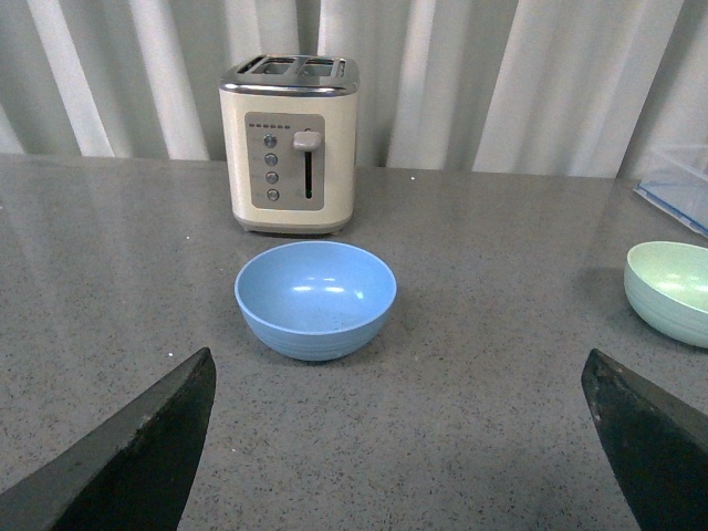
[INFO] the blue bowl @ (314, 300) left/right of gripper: Left
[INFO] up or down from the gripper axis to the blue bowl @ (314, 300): Down
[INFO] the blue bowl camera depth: 43 centimetres
